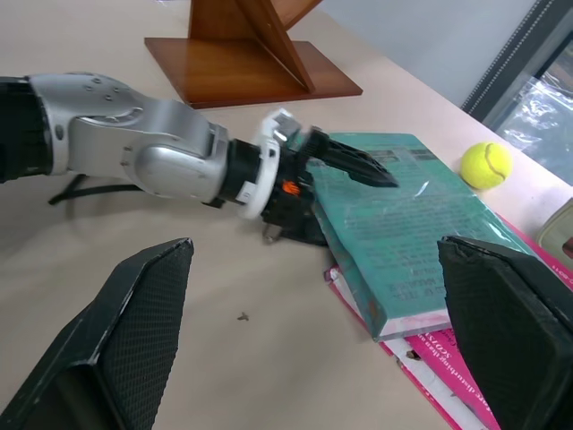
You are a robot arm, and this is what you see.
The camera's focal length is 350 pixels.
(1) How far apart, point to point, are the spot at column 133, row 309 and the spot at column 355, row 322 (centimetres)?
Solution: Just about 24.0cm.
(2) Can you tell if the spot at column 133, row 309 is closer to the camera than the spot at column 355, row 322? (yes/no)
Solution: yes
(3) Along the viewing direction, how far away is the spot at column 218, row 36 (centimetres)?
Solution: I'd estimate 52.9cm.
